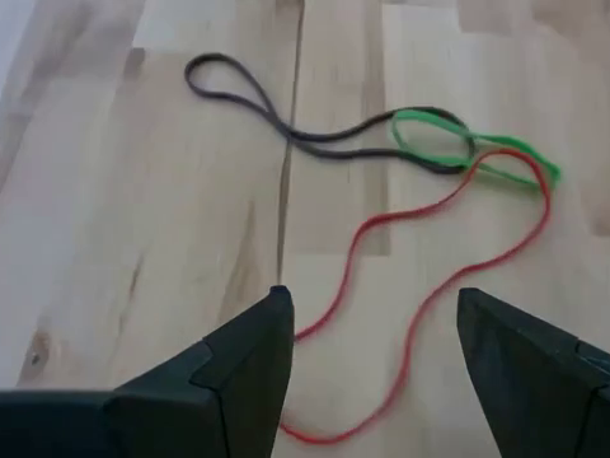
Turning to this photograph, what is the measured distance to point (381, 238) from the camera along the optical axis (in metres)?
0.17

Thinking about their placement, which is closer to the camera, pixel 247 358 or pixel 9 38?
pixel 247 358

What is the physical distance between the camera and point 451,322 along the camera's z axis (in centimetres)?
15.1

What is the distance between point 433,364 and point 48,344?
0.454 feet

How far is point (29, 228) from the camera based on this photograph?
17.5 cm

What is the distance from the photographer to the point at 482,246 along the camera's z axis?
0.538 ft

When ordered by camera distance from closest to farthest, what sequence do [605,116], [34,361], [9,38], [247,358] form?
1. [247,358]
2. [34,361]
3. [605,116]
4. [9,38]

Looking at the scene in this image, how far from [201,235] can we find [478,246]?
113 mm

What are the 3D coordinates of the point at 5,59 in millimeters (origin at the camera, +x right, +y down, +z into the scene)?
(-148, -84, 217)

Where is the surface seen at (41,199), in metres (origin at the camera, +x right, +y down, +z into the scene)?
(-0.110, -0.012, 0.181)

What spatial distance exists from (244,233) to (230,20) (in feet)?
0.42

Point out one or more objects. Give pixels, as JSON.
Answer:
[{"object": "green band", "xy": [508, 141]}, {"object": "red rubber band", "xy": [374, 223]}]

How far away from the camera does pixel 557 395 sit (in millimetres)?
62

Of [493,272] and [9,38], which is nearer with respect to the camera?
[493,272]

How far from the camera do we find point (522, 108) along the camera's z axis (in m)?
0.20

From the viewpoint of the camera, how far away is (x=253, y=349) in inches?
2.86

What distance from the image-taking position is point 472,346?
0.09m

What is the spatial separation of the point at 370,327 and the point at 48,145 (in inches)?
6.37
